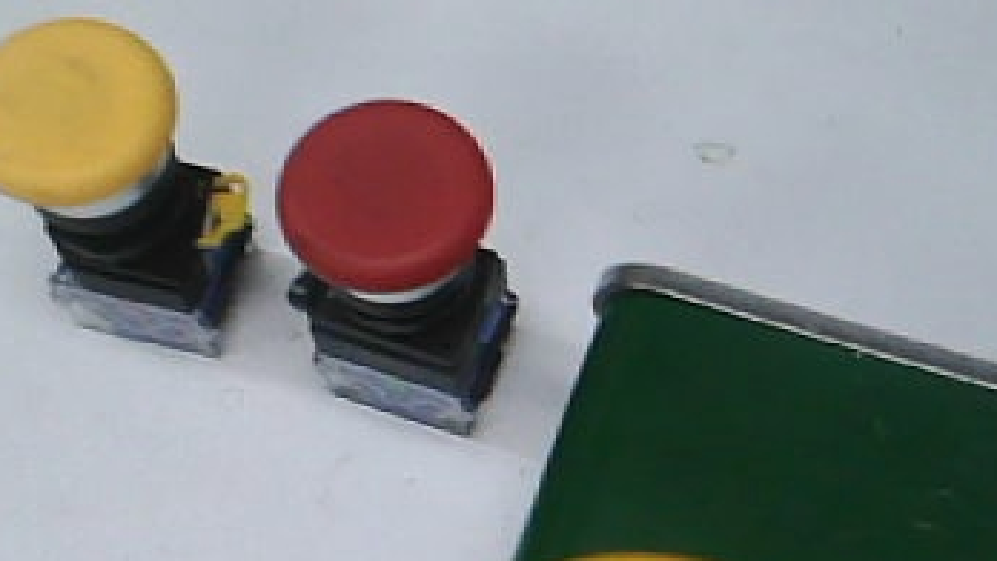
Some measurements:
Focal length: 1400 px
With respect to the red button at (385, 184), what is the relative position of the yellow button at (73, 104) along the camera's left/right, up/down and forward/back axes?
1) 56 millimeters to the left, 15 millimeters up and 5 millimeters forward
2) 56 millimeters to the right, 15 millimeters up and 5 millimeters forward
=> 1)
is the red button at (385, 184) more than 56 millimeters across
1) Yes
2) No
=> 2)
